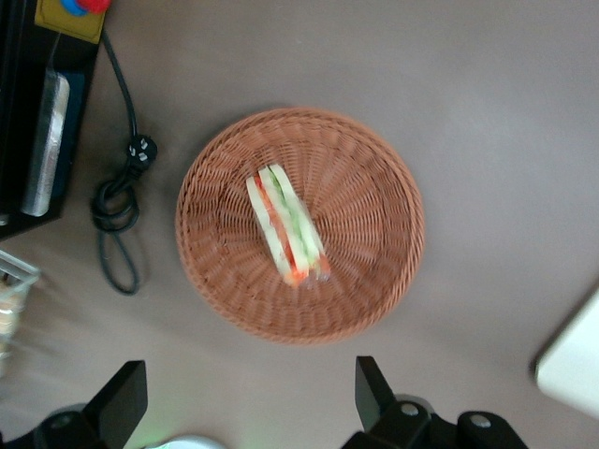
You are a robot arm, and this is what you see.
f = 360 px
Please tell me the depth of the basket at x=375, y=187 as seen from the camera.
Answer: 443 mm
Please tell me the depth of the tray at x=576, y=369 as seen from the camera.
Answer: 512 mm
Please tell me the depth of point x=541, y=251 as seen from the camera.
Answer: 470 mm
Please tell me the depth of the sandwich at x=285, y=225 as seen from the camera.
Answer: 403 mm
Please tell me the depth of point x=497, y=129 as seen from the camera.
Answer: 432 mm
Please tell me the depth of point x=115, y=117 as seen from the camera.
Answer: 449 mm
